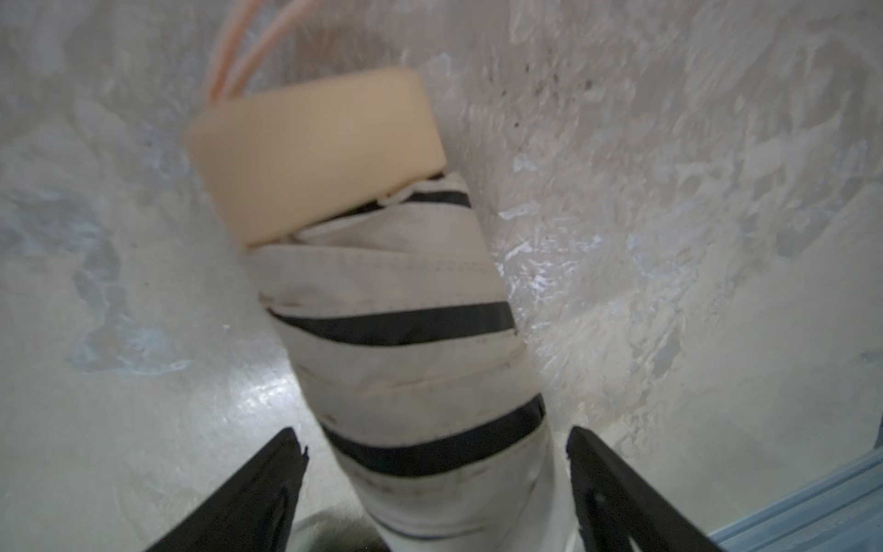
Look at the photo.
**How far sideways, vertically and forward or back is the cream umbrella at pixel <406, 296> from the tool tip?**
0 inches left / 2 inches up / 0 inches back

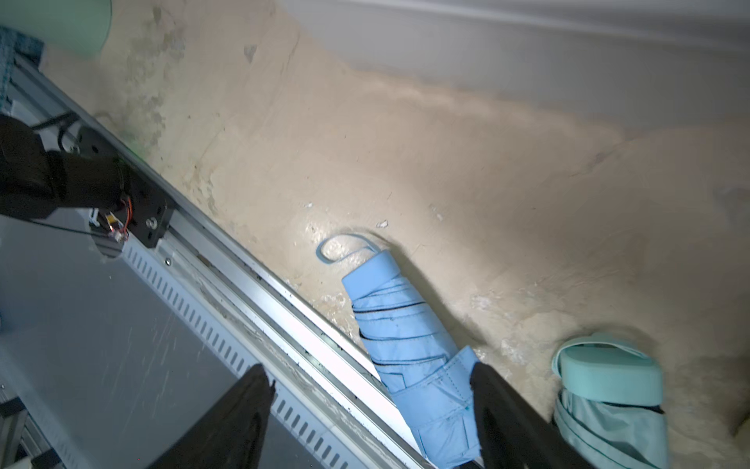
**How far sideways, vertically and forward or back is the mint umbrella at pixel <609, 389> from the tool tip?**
6 inches right / 3 inches down / 2 inches forward

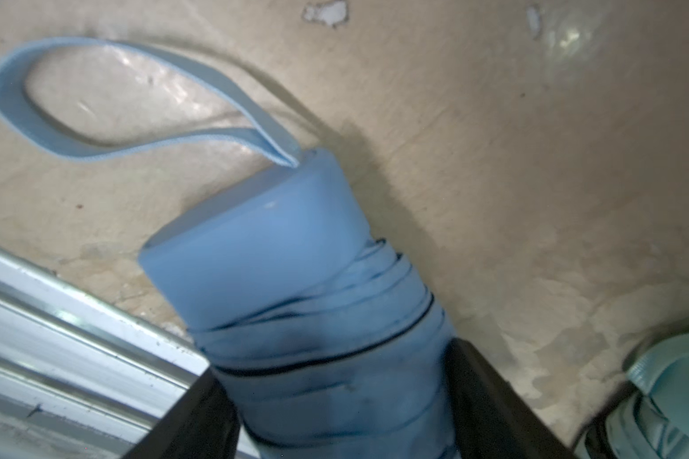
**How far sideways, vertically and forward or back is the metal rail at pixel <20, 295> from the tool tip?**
4 inches left / 1 inch up / 0 inches forward

